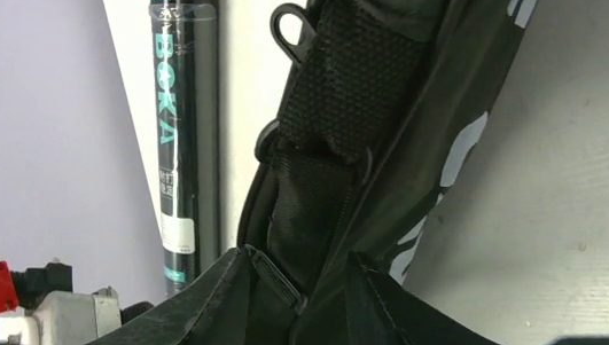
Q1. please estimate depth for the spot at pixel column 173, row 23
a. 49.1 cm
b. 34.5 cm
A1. a

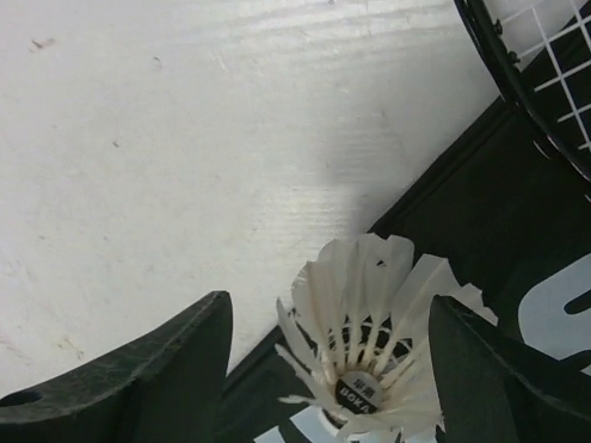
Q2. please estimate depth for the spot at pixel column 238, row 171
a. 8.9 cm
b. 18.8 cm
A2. b

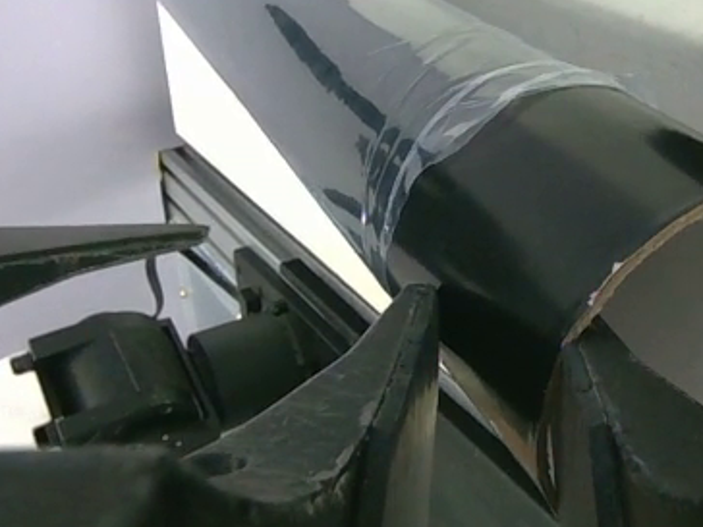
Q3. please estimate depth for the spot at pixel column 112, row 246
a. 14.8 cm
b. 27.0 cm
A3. b

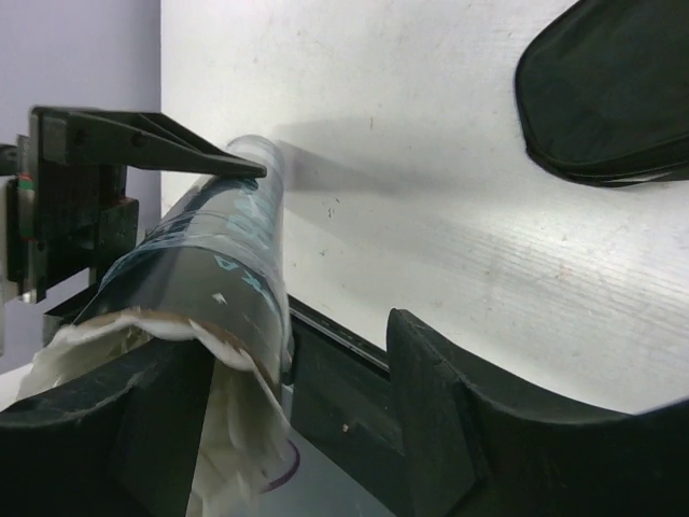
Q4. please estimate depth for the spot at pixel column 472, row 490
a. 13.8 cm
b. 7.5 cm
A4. b

